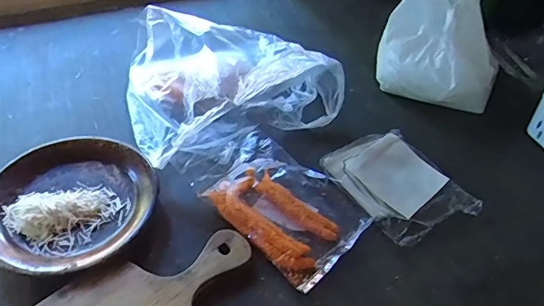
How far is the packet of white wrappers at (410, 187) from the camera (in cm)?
57.8
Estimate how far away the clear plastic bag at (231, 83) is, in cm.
64.9
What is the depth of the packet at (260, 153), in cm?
55.5
